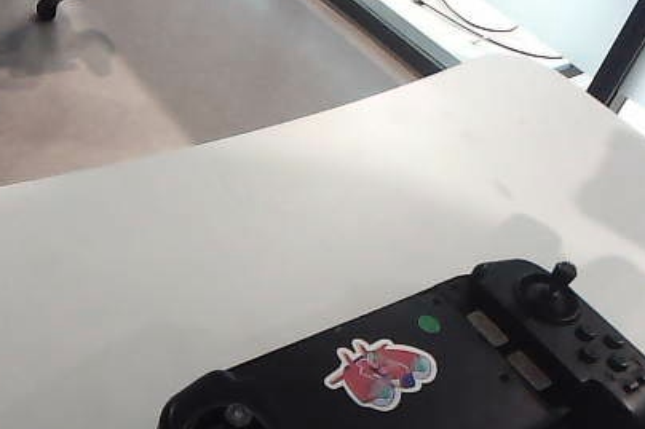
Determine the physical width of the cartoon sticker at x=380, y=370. 1.4 inches
